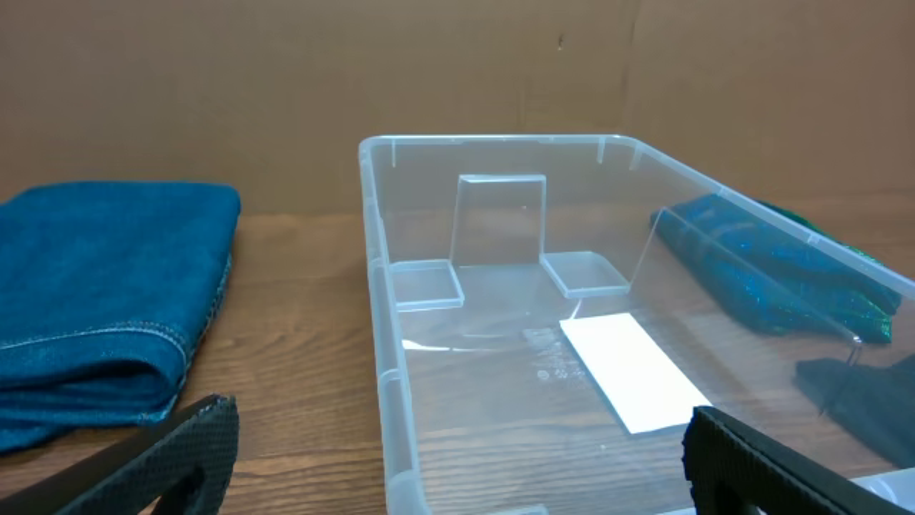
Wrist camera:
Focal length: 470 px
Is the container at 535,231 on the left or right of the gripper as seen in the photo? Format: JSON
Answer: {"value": "right"}
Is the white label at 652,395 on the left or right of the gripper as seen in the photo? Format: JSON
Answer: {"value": "right"}
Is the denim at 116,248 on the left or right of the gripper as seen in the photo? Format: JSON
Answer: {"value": "left"}
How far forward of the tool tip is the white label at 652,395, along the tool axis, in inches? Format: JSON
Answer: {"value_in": 7.5}
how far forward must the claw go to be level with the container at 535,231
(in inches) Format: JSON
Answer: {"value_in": 14.9}
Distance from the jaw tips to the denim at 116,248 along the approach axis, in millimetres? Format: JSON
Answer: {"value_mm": 277}
